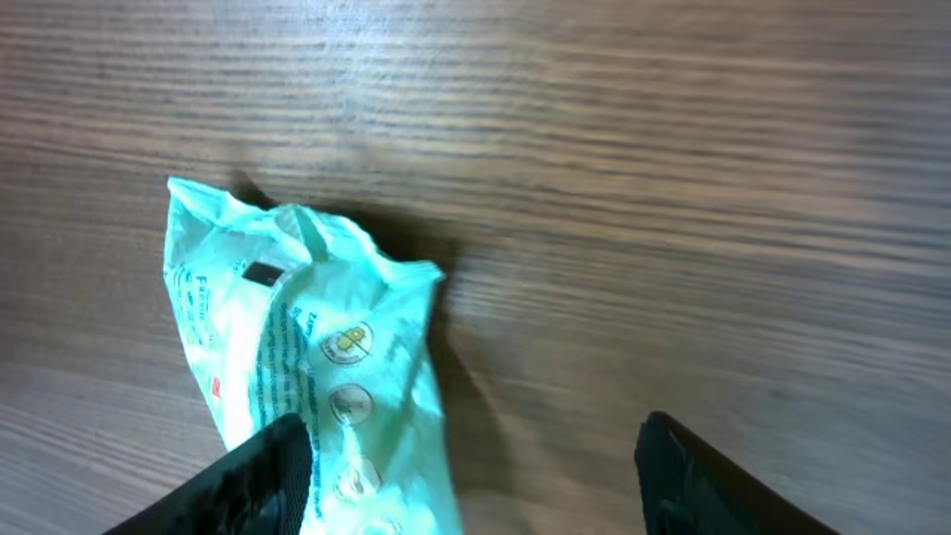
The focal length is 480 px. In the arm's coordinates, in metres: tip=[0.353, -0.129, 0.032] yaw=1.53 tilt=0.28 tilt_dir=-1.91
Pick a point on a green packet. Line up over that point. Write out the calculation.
Green packet: pixel (302, 311)
Going straight down, the gripper lands at: (513, 340)
Gap right in the image ≈ -0.043 m
Gap up in the image ≈ 0.018 m
Image right, in the arm's axes = (cos(yaw), sin(yaw)) = (cos(1.53), sin(1.53)) = (0.041, 0.999)
Image up, in the arm's axes = (-sin(yaw), cos(yaw)) = (-0.999, 0.041)
Move = gap right × image right + gap up × image up = -0.043 × (0.041, 0.999) + 0.018 × (-0.999, 0.041) = (-0.020, -0.042) m
New position = tip + move = (0.353, -0.129) + (-0.020, -0.042) = (0.333, -0.171) m
Distance to move = √((-0.020)² + (-0.042)²) = 0.047 m
Already lined up (within 0.02 m)? 0.047 ≥ 0.02, so no
